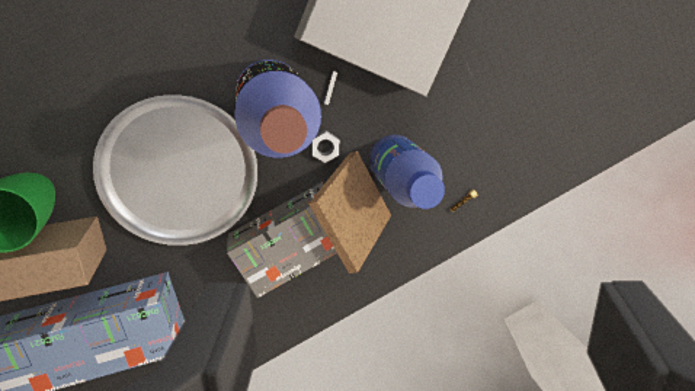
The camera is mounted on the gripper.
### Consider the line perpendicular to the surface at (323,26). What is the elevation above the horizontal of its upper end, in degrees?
about 90 degrees

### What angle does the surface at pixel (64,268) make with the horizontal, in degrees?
about 0 degrees

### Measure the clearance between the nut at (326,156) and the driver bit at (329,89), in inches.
about 1.0 in

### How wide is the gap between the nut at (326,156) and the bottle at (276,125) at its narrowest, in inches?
about 1.0 in

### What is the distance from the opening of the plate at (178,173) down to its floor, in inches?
about 0.4 in

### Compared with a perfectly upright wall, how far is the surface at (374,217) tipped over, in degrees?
about 39 degrees

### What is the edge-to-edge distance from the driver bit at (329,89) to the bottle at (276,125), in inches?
about 0.7 in

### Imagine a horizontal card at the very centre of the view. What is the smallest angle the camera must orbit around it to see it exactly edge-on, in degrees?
about 69 degrees

